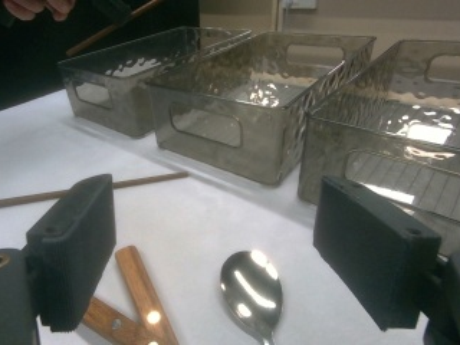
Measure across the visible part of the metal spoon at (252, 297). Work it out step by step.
Actual size ≈ 3.3 cm
Endpoints: (228, 304), (281, 291)
Size in the image = √((281 - 228)² + (304 - 291)²) = 55 px
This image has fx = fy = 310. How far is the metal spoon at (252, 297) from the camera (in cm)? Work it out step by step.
Distance from the camera = focal length · actual size / size in the image = 310 · 3.3 / 55 = 18.6 cm
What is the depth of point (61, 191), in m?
0.301
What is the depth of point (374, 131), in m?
0.195
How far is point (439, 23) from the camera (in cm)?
98.6
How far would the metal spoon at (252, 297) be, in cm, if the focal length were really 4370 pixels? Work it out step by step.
Distance from the camera = focal length · actual size / size in the image = 4370 · 3.3 / 55 = 262.2 cm
